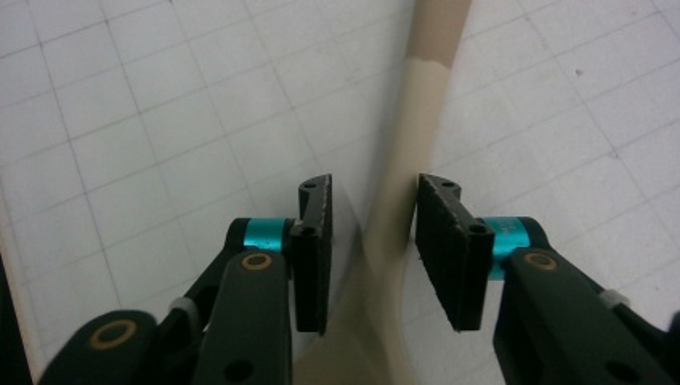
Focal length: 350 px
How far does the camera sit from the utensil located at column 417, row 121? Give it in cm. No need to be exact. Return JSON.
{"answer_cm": 12}
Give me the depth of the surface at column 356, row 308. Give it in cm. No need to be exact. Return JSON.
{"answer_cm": 9}
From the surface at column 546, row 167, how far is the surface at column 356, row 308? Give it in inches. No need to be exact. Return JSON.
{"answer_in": 3}
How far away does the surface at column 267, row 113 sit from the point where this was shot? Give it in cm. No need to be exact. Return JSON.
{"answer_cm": 12}
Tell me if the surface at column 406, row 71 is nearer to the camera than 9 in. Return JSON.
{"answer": true}
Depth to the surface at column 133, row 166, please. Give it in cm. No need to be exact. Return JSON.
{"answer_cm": 11}
